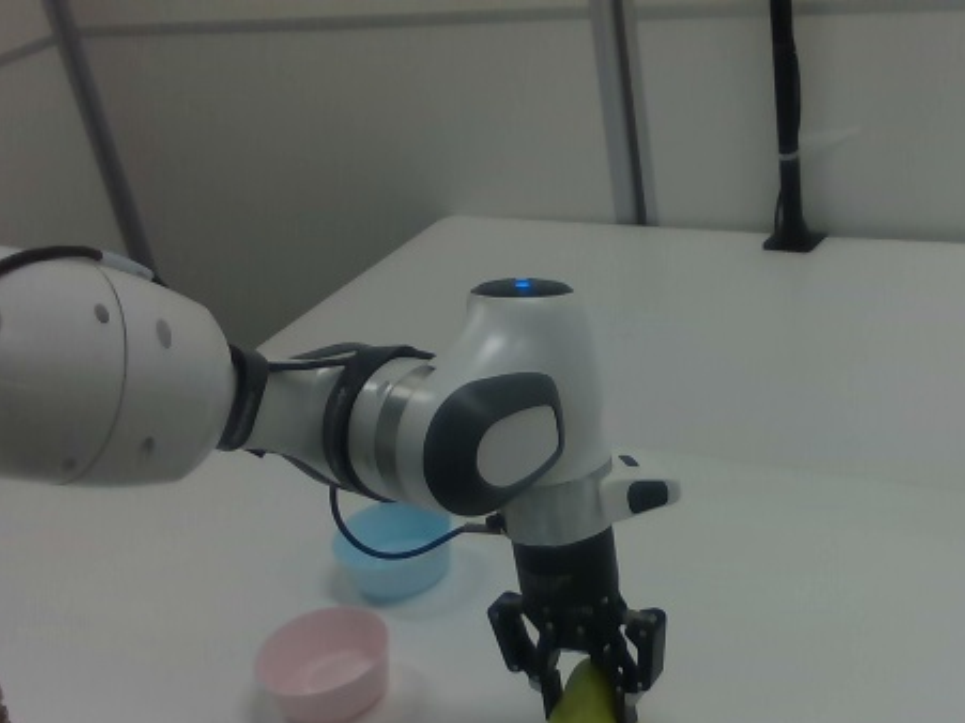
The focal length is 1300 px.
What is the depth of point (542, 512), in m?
0.891
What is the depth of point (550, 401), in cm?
83.4
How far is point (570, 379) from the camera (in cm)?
85.9
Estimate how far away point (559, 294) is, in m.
0.846
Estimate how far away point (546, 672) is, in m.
1.004
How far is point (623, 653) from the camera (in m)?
0.983
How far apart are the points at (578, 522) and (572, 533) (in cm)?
0.9
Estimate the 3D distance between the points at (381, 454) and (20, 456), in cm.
25.2
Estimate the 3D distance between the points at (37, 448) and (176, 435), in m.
0.065
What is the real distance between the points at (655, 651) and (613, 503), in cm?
12.5
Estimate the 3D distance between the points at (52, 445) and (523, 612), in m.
0.444
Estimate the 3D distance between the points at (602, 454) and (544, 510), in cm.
5.7
